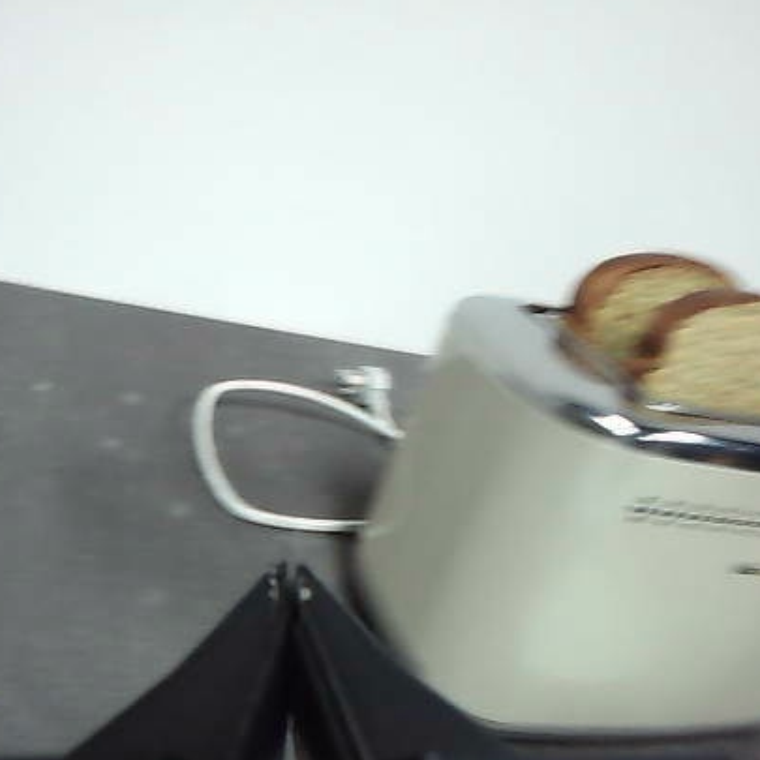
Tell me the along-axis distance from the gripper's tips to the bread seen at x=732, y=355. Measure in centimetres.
Roughly 25.3 cm.
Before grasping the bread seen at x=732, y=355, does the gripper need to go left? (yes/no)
No.
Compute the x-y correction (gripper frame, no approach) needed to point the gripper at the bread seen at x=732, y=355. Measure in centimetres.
Right 19.8 cm and down 3.5 cm.
